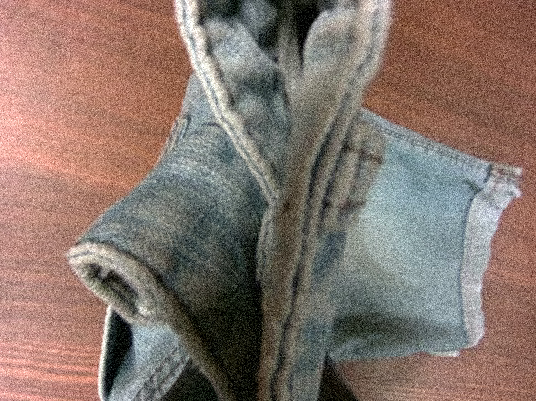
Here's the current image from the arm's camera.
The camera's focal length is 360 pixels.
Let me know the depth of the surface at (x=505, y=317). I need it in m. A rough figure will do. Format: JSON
{"value_m": 0.40}
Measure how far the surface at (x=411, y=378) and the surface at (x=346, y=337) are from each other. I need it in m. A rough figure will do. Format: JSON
{"value_m": 0.10}
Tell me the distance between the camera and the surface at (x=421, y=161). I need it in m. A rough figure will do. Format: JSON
{"value_m": 0.35}
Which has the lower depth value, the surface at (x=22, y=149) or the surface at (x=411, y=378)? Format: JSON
{"value": "surface at (x=22, y=149)"}
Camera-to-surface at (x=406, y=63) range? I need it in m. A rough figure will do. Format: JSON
{"value_m": 0.34}
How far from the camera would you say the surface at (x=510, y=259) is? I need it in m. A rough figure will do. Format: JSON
{"value_m": 0.40}
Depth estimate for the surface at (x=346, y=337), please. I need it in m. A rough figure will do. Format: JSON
{"value_m": 0.33}
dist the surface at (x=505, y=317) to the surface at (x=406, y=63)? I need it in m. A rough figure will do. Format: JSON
{"value_m": 0.30}
